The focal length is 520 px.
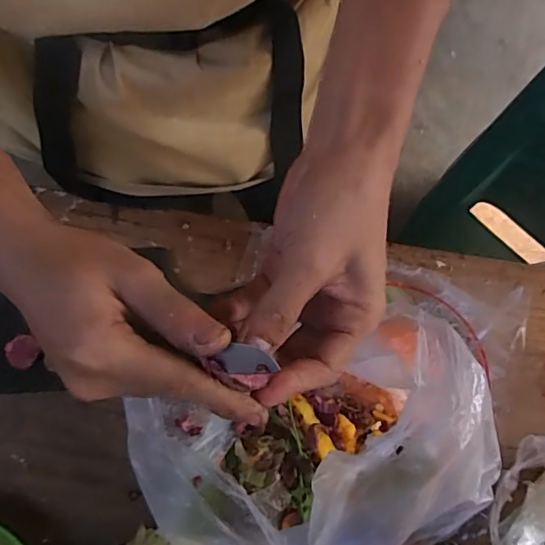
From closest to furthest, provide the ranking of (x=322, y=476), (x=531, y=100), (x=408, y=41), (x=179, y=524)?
(x=408, y=41) → (x=322, y=476) → (x=179, y=524) → (x=531, y=100)

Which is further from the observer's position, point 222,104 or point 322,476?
point 222,104

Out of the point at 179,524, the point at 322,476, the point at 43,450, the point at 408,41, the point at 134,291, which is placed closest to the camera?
the point at 134,291

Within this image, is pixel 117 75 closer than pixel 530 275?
Yes

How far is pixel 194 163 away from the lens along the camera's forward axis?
17.87 inches

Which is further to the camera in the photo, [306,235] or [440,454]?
[440,454]

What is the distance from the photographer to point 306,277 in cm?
23.7

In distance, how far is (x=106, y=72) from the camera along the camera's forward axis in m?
0.354

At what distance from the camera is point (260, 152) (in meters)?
0.461

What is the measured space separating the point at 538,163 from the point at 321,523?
2.242 feet

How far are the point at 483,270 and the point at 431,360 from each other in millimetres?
233

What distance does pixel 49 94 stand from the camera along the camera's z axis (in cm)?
38.2

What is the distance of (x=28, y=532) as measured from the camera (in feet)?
1.599

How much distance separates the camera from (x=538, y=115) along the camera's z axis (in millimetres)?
735

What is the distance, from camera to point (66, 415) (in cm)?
51.6

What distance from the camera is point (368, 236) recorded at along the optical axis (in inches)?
9.89

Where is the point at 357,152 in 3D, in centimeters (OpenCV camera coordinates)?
(4.2, -5.8, 25.4)

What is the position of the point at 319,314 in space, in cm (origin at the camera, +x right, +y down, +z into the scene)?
(2.5, 2.3, 27.3)

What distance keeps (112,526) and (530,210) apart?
79.2 centimetres

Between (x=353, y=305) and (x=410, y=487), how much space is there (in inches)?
4.65

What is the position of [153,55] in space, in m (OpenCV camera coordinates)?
(-0.078, -0.143, 0.352)

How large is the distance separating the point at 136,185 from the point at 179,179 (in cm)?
4.0

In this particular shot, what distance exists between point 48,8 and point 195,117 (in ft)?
0.483
